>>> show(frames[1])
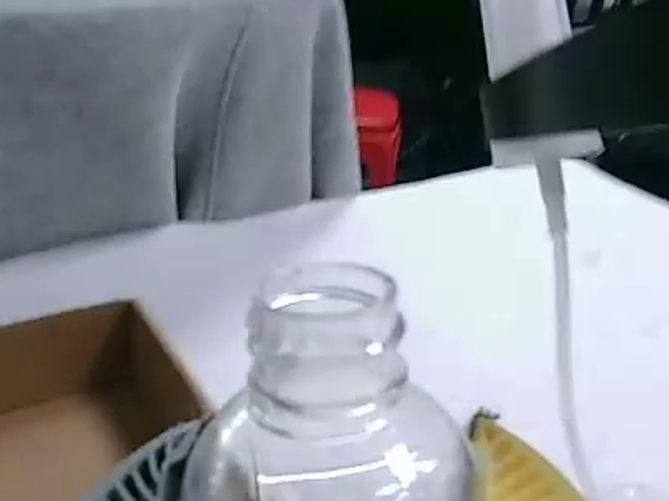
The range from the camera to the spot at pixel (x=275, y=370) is 10 centimetres.
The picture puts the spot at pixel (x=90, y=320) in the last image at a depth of 38 centimetres.
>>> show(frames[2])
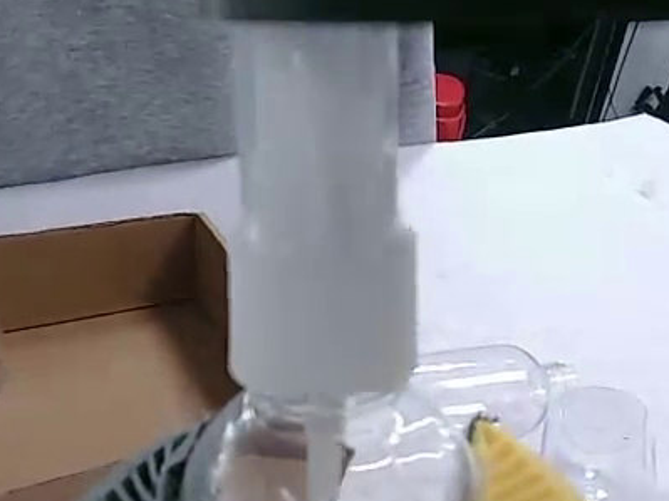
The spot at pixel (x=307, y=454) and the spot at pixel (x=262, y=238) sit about 3 centimetres from each other.
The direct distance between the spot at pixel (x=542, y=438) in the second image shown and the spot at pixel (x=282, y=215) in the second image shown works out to 24 centimetres.
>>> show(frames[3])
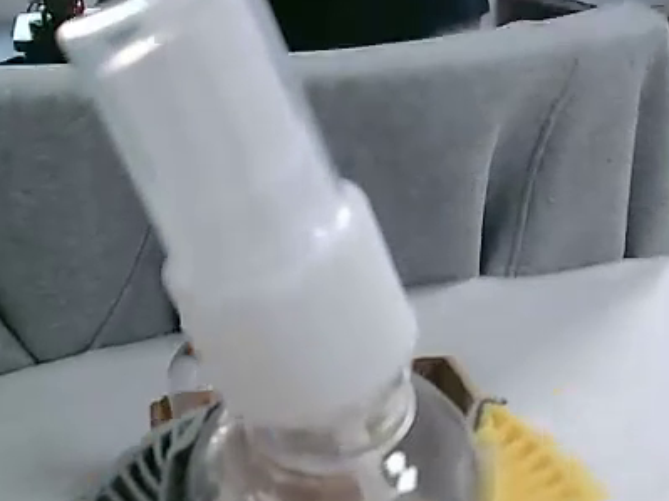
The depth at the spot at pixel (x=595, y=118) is 58 centimetres.
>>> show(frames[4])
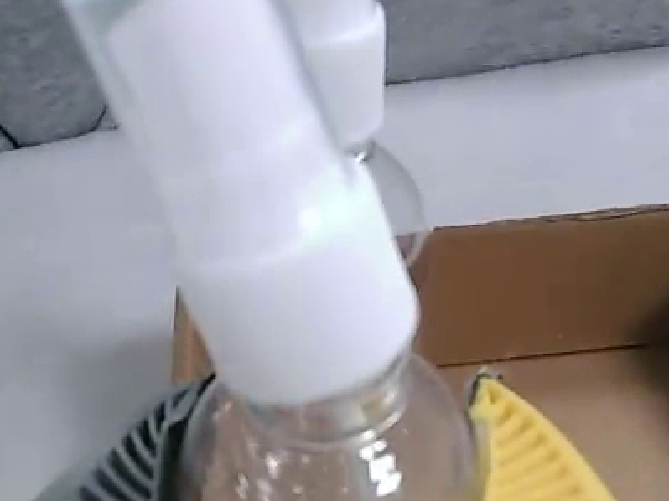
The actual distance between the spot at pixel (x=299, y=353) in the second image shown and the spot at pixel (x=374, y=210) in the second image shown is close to 2 centimetres.
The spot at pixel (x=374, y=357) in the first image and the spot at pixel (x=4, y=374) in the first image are 31 centimetres apart.
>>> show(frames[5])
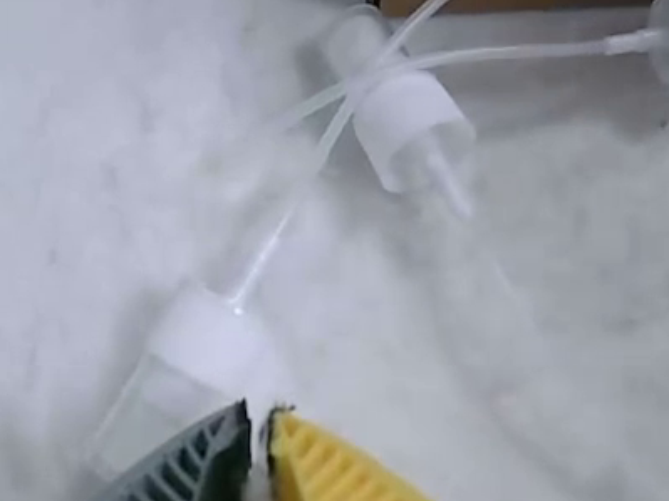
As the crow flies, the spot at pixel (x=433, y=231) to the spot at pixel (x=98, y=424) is 8 centimetres.
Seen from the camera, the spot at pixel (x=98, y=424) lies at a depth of 16 centimetres.
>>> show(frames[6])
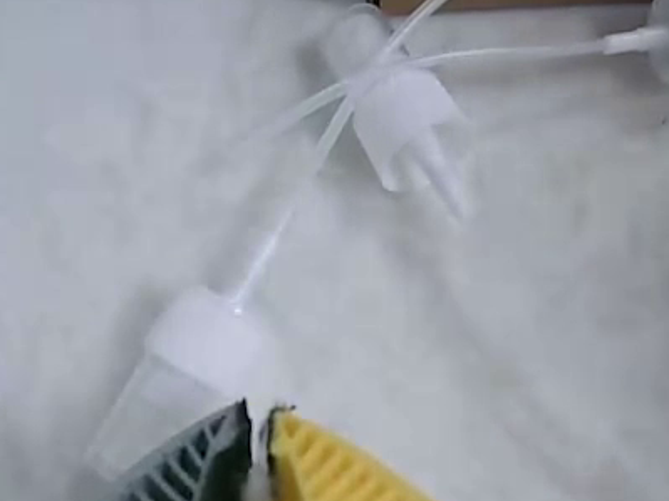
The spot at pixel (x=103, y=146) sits 17 centimetres from the camera.
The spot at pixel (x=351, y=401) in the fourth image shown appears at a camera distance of 8 centimetres.
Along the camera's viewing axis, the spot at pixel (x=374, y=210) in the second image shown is 8 centimetres out.
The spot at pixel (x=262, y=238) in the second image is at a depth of 8 centimetres.
